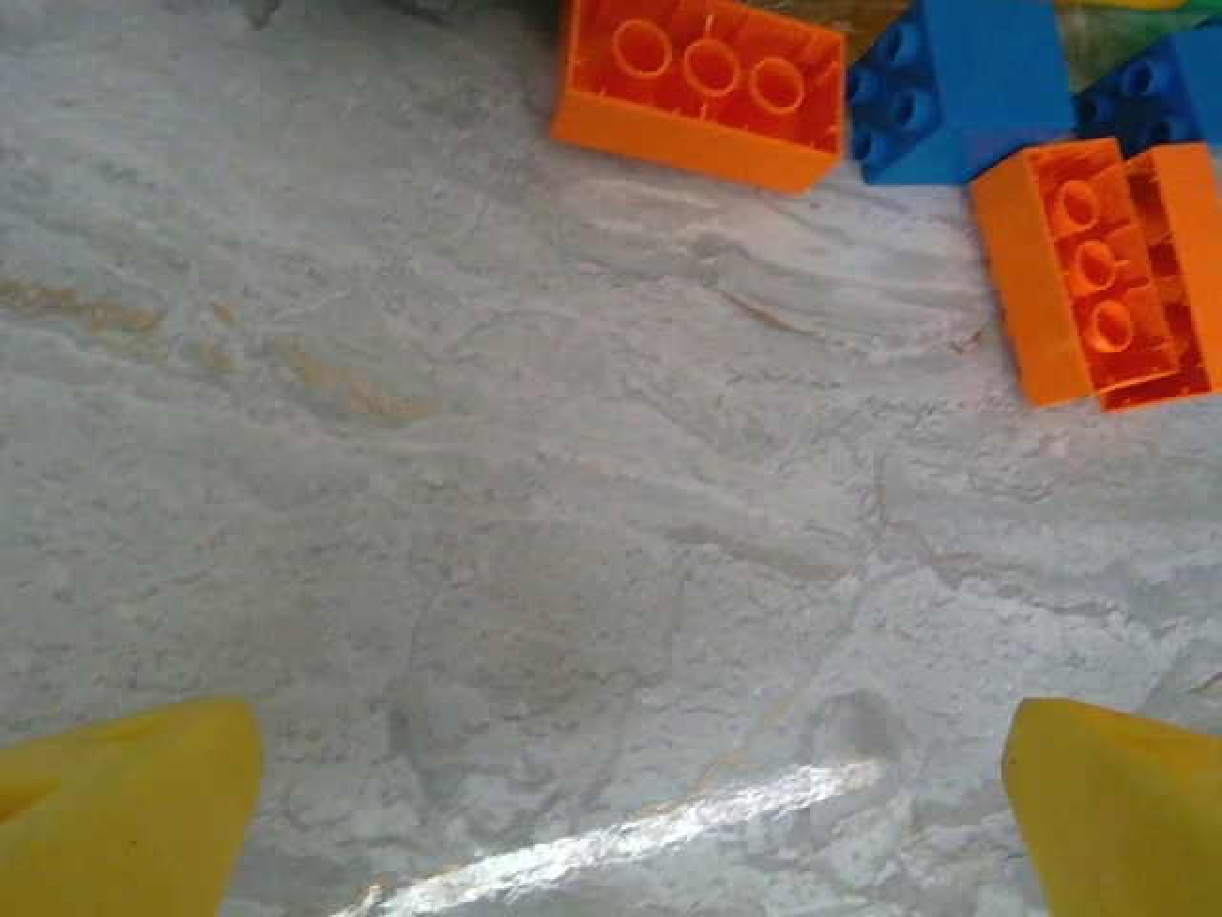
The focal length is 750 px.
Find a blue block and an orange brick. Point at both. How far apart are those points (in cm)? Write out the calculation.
Blue block: at (961, 85), depth ≈ 16.9 cm
Orange brick: at (711, 86), depth ≈ 16.5 cm
Offset in the image plane ≈ 5.8 cm
Depth offset = 16.9 - 16.5 = 0.4 cm
Straight-line distance = √(offset in the image plane² + depth offset²) = √(5.8² + 0.4²) = 5.8 cm
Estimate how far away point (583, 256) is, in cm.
17.2
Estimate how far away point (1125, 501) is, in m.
0.211
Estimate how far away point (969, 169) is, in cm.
19.4
